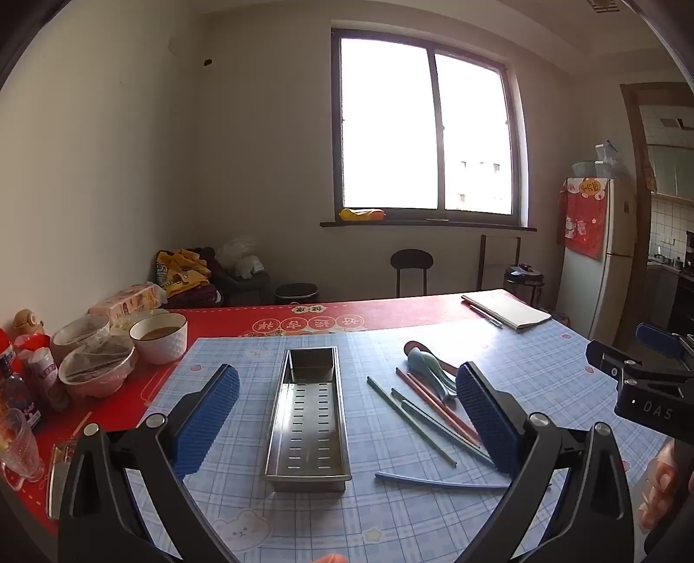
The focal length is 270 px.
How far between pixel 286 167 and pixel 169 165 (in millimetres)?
655

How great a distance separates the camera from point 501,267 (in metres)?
1.658

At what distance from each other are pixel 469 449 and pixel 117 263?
1.117 metres

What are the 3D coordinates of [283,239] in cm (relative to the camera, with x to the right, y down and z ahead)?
(-34.1, -27.0, 145.1)

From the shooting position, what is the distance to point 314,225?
145.3 centimetres

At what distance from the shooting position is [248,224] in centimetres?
140.3

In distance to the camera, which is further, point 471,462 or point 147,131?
point 147,131

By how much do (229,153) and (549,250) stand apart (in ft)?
7.753

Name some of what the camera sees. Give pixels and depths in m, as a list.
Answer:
- tray (310, 416): 0.364 m
- table (564, 360): 0.423 m
- chopsticks (440, 426): 0.322 m

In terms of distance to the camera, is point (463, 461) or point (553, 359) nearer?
point (463, 461)

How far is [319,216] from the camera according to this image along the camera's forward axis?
4.742 ft

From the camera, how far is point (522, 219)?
1667 mm

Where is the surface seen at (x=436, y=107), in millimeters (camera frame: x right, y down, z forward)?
(619, -1230, 1433)

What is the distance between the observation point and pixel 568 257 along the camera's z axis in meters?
1.493

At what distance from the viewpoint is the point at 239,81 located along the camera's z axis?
114.9 centimetres

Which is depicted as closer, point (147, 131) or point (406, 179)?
point (147, 131)

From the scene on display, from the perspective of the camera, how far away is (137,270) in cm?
83.6

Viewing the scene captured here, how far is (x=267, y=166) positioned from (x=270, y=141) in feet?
0.494
